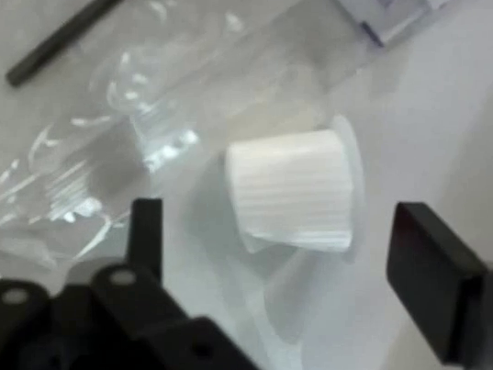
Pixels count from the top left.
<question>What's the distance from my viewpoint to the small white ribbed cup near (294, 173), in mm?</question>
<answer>Maybe 149 mm.</answer>
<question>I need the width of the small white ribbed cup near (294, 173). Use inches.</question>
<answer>Just about 1.1 in.</answer>
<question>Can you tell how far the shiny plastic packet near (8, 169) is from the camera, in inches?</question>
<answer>The camera is 6.2 in from the shiny plastic packet near (8, 169).</answer>
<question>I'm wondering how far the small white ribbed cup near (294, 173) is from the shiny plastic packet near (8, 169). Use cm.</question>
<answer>Roughly 6.6 cm.</answer>
